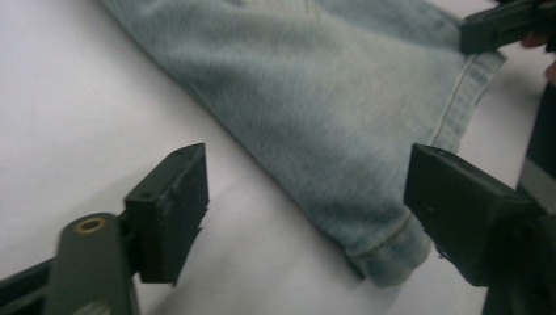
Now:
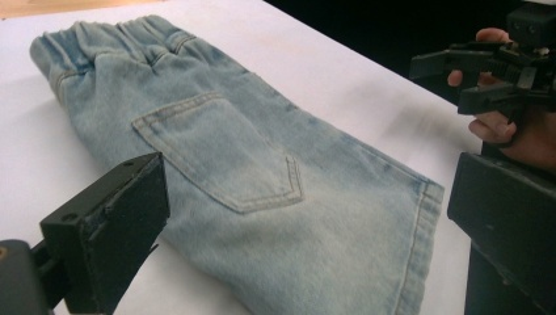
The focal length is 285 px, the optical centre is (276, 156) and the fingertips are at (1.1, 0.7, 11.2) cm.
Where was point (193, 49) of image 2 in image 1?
out of view
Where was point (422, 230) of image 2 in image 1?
[463, 93]
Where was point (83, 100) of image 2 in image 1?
out of view
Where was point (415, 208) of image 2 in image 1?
[459, 71]
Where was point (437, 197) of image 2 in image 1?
[489, 66]
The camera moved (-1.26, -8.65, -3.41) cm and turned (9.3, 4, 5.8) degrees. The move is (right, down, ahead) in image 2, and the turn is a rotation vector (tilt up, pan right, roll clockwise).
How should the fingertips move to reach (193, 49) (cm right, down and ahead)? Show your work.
Same point in image 1: out of view, so can't triangulate
Estimated depth ~ 26.3 cm
Right of the camera = (x - centre x) * depth / focal length = (193 - 276) * 26.3 / 285 = -7.7 cm
Down from the camera = (y - centre y) * depth / focal length = (49 - 156) * 26.3 / 285 = -9.9 cm
Offset = (right, down, depth) - fingertips = (-7.7, -9.9, 26.3) - (1.1, 0.7, 11.2) = (-8.8, -10.6, 15.1) cm
Between the fingers? no
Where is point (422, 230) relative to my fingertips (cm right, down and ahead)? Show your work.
Same point in image 1: (463, 93)
Lens distortion: small
Without the rotation = (463, 93) rotated by (-9.3, -4, -5.8) degrees = (427, 125)
Parallax in y = 125 - 230 = -105 px
Pixels from centre = 125 - 156 = -31 px
Depth = (focal length * move down - pixels from centre * move ahead) / parallax = (285 * (-8.65) - (-31) * (-3.41)) / (-105) = (-2465.25 - 105.71) / (-105) = -2570.96 / (-105) = 24.5 cm
Right of the camera = (x - centre x) * depth / focal length = (422 - 276) * 24.5 / 285 = 12.6 cm
Down from the camera = (y - centre y) * depth / focal length = (230 - 156) * 24.5 / 285 = 6.4 cm
Offset = (right, down, depth) - fingertips = (12.6, 6.4, 24.5) - (1.1, 0.7, 11.2) = (11.5, 5.7, 13.3) cm
Between the fingers? no
